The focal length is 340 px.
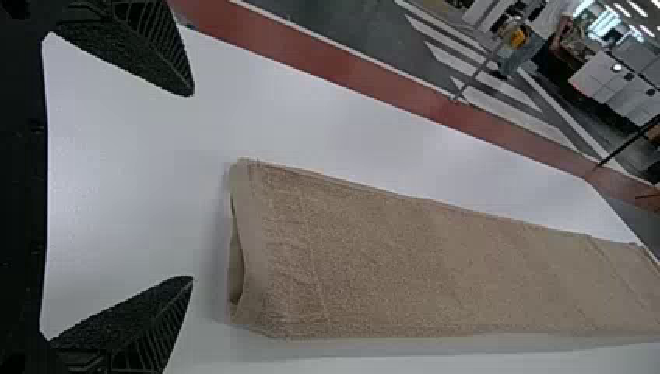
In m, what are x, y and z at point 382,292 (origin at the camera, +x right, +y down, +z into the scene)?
(0.046, 0.095, 0.301)

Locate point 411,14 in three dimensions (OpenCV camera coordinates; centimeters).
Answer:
(131.7, -276.0, 541.9)

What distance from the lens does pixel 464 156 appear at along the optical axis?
58.5cm

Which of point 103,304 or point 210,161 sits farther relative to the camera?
point 210,161

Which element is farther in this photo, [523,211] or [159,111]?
[523,211]

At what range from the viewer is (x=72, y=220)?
218mm

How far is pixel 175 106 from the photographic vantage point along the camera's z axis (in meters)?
0.332

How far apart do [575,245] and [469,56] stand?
544.3cm

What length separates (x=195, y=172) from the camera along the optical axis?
0.292 metres

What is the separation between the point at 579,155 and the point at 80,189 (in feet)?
18.045

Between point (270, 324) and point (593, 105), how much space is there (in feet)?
28.831

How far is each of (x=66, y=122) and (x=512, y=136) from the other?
13.431 feet

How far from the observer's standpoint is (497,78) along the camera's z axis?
16.926ft

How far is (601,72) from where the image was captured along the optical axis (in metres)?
6.557

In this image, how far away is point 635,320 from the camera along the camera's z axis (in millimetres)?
474

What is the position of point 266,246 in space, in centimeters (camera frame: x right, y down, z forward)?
(-5.1, 4.9, 27.1)

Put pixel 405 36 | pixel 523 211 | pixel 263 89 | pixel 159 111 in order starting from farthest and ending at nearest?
pixel 405 36 → pixel 523 211 → pixel 263 89 → pixel 159 111

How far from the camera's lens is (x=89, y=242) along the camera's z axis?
0.214 m

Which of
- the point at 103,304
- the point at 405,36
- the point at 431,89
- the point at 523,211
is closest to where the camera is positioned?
the point at 103,304

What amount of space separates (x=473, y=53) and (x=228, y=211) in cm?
619.5

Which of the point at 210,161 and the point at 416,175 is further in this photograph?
the point at 416,175

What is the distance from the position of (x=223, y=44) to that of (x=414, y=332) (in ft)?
1.375

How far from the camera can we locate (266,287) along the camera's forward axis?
24.6cm
